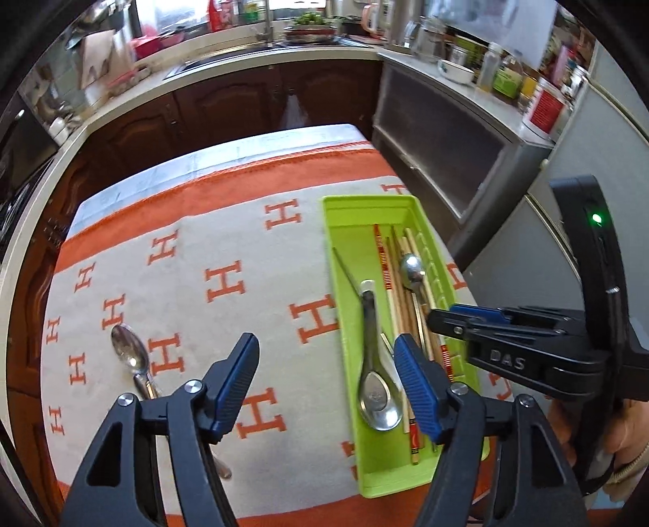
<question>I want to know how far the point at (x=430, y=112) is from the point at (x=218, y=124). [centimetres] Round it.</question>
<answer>Roughly 70cm in a straight line.</answer>
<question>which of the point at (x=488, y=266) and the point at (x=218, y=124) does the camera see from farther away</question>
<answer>My answer is the point at (x=218, y=124).</answer>
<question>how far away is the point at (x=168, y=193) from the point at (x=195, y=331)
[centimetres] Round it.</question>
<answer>My estimate is 25cm.</answer>
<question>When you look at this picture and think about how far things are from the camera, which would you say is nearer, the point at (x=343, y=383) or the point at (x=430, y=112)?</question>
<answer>the point at (x=343, y=383)</answer>
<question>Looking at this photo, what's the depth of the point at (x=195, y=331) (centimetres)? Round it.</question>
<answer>Maybe 24cm.</answer>
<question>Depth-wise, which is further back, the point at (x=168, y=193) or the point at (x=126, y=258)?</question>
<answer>Probably the point at (x=168, y=193).</answer>
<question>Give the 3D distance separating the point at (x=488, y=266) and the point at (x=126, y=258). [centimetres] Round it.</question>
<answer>The distance is about 81cm.</answer>
